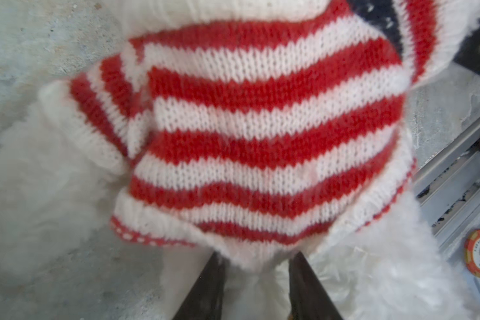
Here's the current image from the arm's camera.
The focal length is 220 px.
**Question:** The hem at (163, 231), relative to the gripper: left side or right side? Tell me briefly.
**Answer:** For alignment with the hem at (163, 231), the direction of travel is left.

